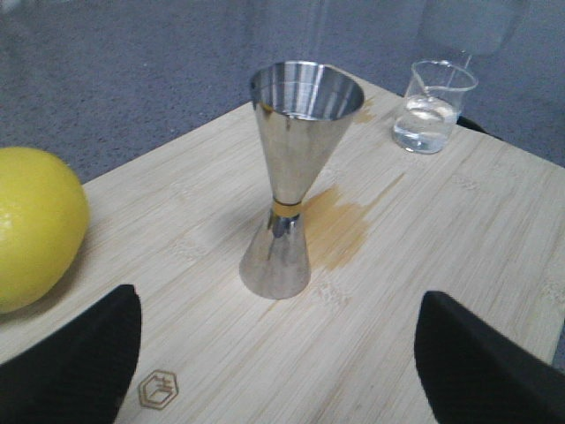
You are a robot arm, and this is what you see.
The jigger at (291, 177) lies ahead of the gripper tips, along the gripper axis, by 8 cm.
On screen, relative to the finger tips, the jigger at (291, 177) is higher.
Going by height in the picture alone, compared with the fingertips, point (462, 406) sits lower.
